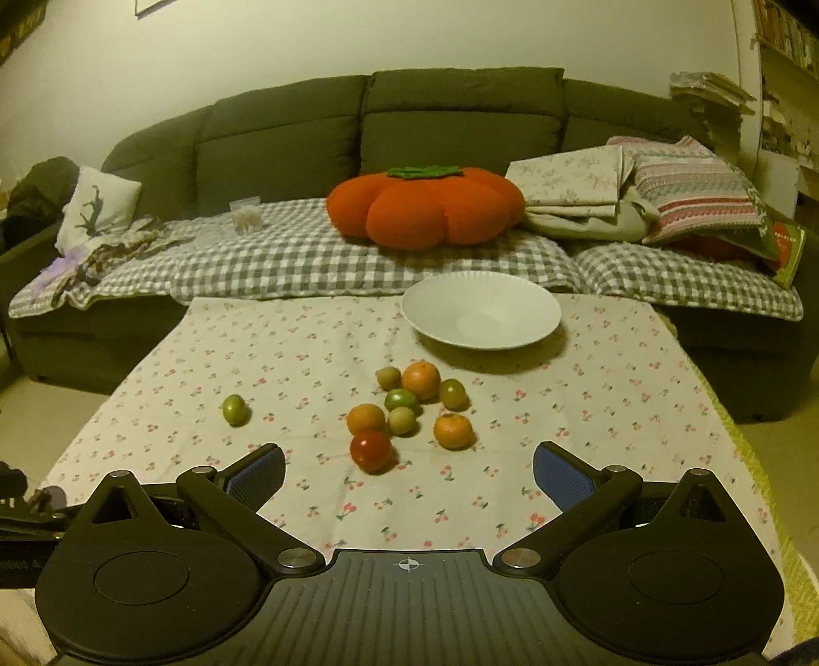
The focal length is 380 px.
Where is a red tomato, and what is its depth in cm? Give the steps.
Location: (371, 449)
Endpoints: (357, 433), (385, 466)
Size in pixels = √((385 − 357)² + (466 − 433)²) = 43 px
Actual size ≈ 3.8 cm
Distance from the camera = focal length × actual size / size in pixels = 380 × 3.8 / 43 = 33.6 cm
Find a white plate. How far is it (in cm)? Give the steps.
Location: (467, 308)
Endpoints: (403, 310), (560, 310)
Size in pixels = 560 − 403 = 157 px
Actual size ≈ 21.3 cm
Distance from the camera = focal length × actual size / size in pixels = 380 × 21.3 / 157 = 51.6 cm
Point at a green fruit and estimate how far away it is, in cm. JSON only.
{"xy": [234, 408], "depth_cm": 38.6}
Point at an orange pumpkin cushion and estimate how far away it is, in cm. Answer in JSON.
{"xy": [405, 209], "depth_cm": 57.4}
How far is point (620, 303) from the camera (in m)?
0.542
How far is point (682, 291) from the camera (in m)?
0.561
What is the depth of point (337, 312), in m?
0.586
